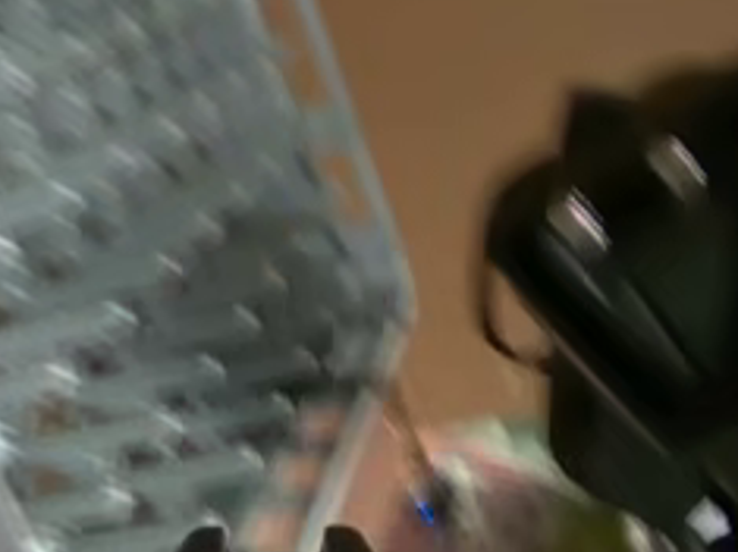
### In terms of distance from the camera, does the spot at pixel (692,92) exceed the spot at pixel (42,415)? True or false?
false

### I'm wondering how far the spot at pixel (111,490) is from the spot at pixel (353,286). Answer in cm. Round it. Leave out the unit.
31

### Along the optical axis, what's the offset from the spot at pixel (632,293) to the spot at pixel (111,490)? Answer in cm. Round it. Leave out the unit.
30

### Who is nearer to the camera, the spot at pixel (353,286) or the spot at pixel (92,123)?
spot at pixel (92,123)

